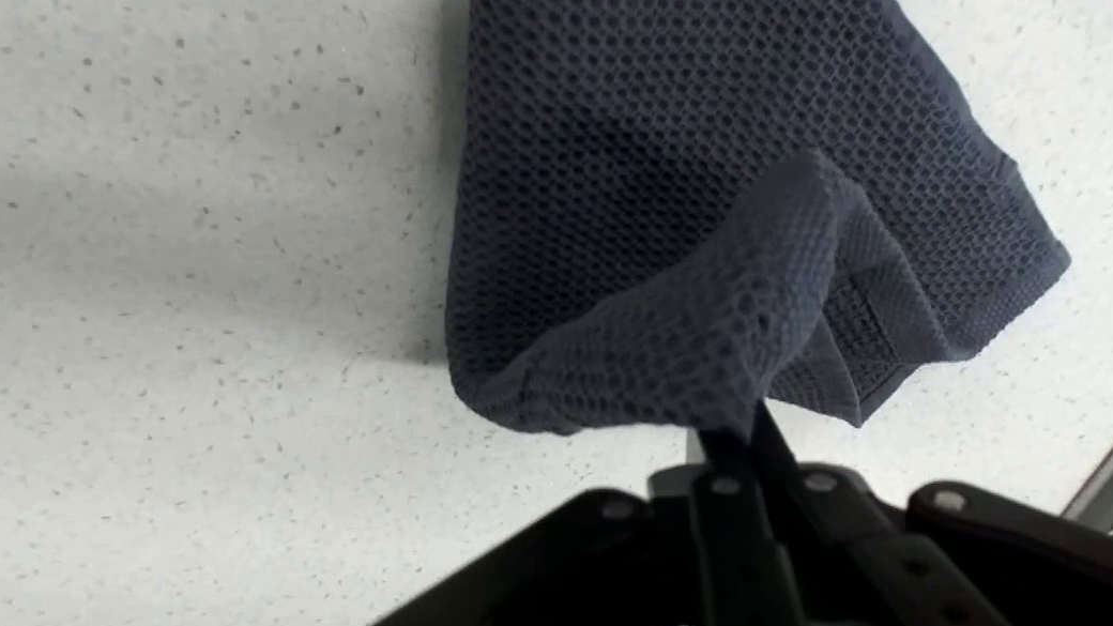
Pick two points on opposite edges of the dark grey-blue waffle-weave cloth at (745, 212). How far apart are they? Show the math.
Real size ≈ 21.1 cm
Endpoints: (456, 212), (1038, 212)
Apparent size = 1038 − 456 = 582 px
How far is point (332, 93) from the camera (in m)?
0.242
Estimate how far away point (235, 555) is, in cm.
34.3
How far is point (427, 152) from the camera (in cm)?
25.8
